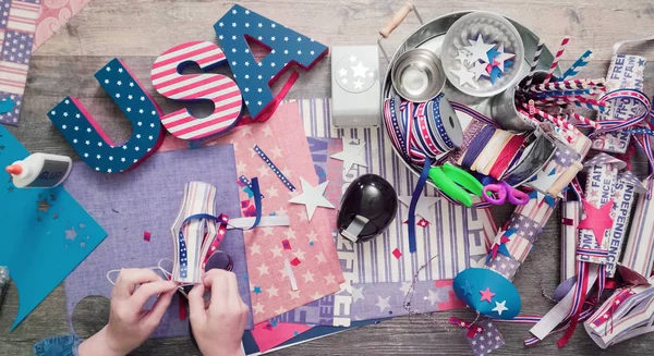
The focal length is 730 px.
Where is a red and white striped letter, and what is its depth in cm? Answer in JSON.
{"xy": [196, 90], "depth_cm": 114.5}
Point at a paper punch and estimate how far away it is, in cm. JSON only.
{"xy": [355, 86], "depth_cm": 111.0}
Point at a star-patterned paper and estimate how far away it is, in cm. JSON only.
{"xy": [276, 201], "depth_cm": 116.3}
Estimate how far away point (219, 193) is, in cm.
116.4
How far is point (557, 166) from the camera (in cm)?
108.4
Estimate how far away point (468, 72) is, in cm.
108.9
